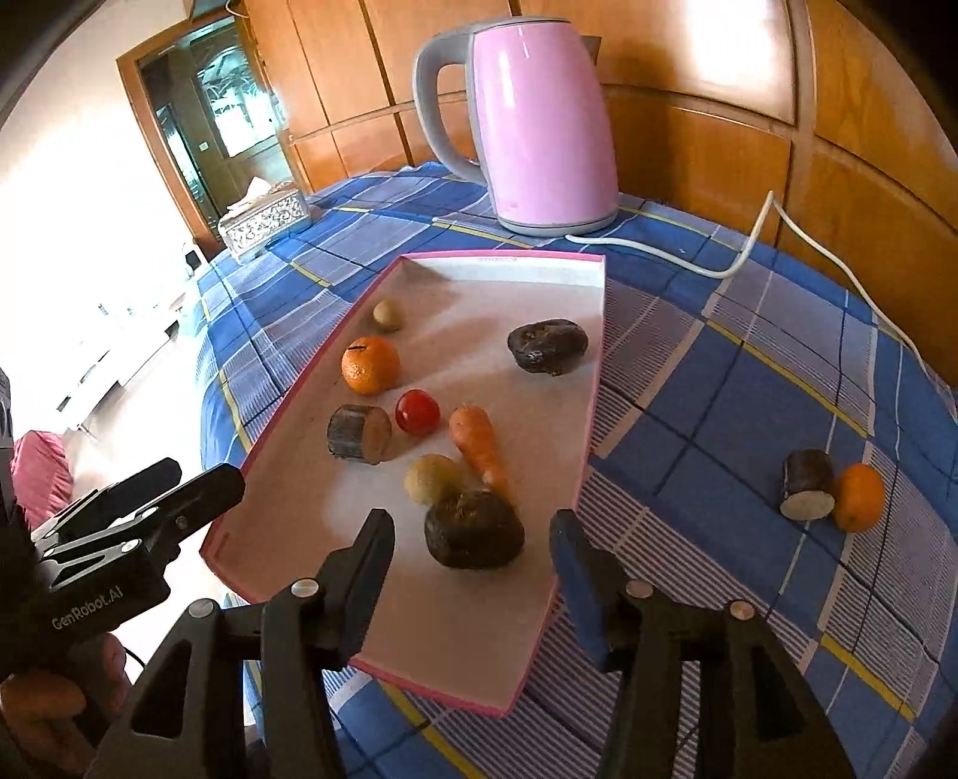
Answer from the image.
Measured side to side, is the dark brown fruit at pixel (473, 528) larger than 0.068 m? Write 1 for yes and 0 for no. 0
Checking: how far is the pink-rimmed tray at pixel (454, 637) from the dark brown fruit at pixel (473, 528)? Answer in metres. 0.053
